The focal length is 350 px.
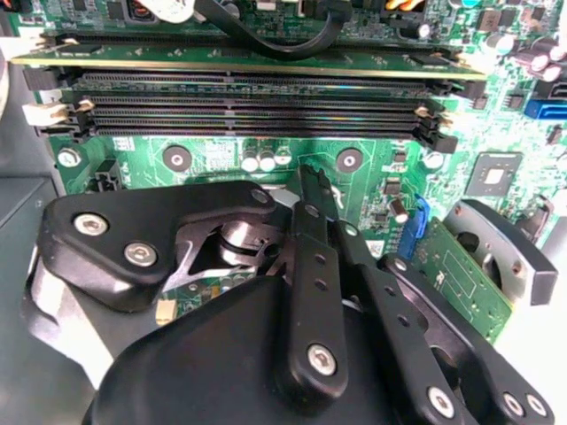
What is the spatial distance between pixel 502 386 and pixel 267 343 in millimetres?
60

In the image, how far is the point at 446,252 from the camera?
0.148 meters

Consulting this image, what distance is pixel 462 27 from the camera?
0.130m

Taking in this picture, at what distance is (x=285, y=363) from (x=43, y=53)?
10.4cm

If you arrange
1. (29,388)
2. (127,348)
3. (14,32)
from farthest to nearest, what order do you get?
1. (29,388)
2. (14,32)
3. (127,348)

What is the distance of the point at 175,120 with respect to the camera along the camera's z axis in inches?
5.36

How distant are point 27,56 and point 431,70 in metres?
0.115

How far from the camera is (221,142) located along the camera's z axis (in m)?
0.148

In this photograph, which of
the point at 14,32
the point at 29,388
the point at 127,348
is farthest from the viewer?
the point at 29,388

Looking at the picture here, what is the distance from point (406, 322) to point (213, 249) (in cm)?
6.2

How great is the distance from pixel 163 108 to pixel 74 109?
0.030 meters

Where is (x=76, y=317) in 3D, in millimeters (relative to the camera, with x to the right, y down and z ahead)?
(-40, 21, 68)

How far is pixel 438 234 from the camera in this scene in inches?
6.05

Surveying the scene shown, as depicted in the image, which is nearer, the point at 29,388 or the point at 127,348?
the point at 127,348

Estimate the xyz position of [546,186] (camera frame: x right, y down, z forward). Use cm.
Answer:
(13.2, -1.2, 17.3)

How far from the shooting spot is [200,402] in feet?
0.181

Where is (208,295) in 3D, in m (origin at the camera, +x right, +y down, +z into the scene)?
(-0.041, 0.047, 0.196)

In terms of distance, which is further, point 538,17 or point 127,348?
point 538,17

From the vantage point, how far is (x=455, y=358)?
9.6 centimetres

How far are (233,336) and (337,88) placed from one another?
0.104 metres

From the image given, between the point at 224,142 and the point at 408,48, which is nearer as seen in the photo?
the point at 408,48

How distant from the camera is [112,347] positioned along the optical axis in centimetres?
6.4

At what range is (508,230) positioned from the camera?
12.6cm
